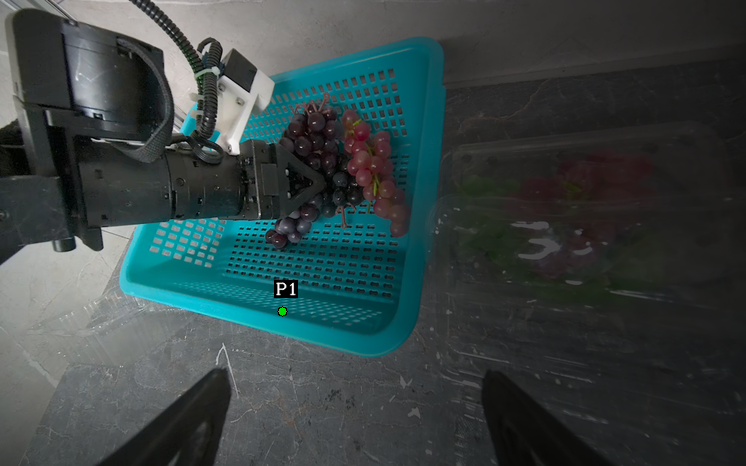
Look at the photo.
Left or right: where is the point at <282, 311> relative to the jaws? My answer: left.
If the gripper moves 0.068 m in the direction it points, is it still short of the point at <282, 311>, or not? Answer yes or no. Yes
